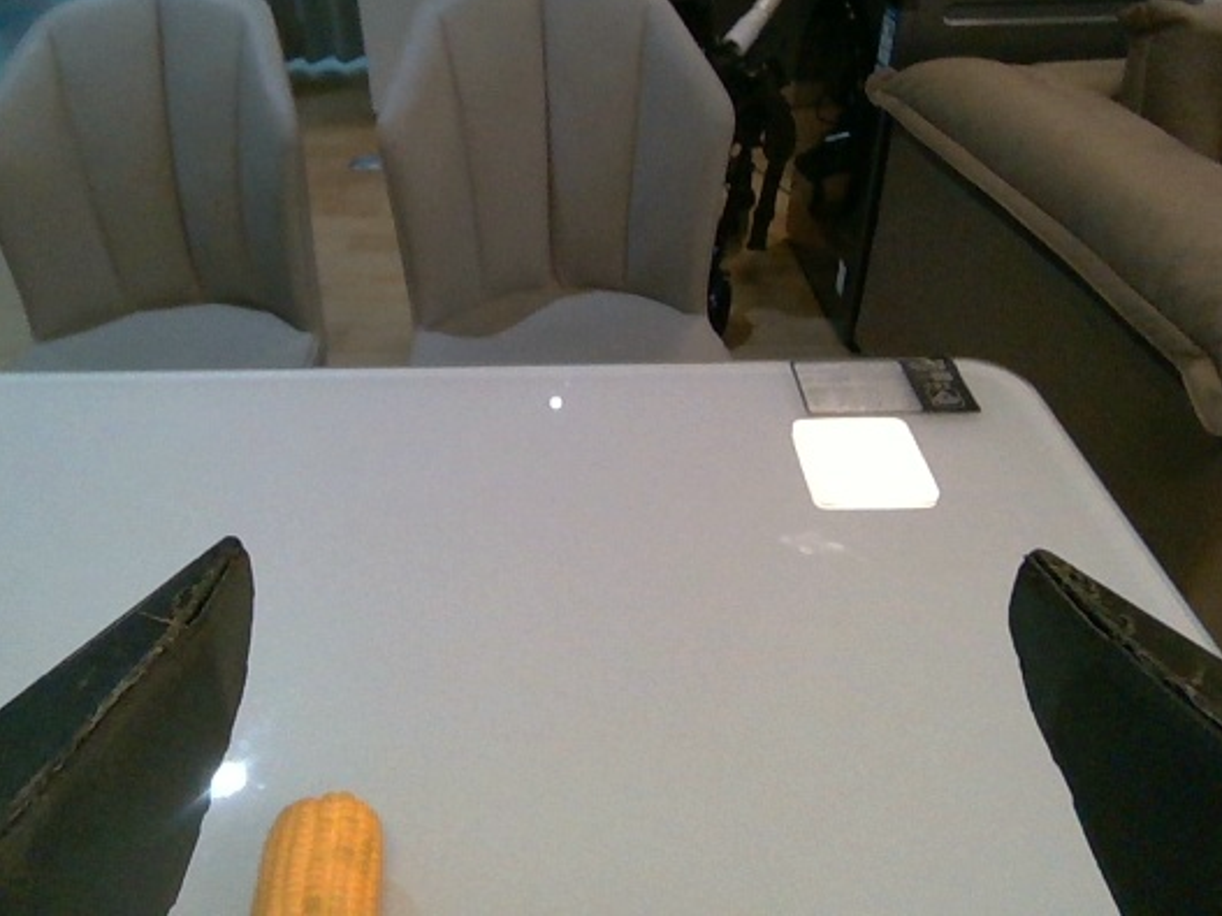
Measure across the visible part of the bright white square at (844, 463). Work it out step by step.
Actual size ≈ 9.2 cm
Edge pixels: (801, 463), (926, 463)
Size in pixels = 926 - 801 = 125 px
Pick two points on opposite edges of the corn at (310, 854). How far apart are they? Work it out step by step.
Actual size ≈ 4.8 cm
Edge pixels: (263, 854), (381, 854)
Size in pixels = 381 - 263 = 118 px
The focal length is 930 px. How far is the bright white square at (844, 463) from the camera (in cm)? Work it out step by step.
Depth = focal length · actual size / size in pixels = 930 · 9.2 / 125 = 68.4 cm
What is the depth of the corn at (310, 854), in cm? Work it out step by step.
Depth = focal length · actual size / size in pixels = 930 · 4.8 / 118 = 37.8 cm
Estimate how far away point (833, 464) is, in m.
0.682
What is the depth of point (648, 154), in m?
1.132
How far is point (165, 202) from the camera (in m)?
1.201
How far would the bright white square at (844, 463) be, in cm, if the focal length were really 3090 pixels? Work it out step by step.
Depth = focal length · actual size / size in pixels = 3090 · 9.2 / 125 = 227.4 cm
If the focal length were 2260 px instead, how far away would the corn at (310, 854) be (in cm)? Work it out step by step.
Depth = focal length · actual size / size in pixels = 2260 · 4.8 / 118 = 91.9 cm
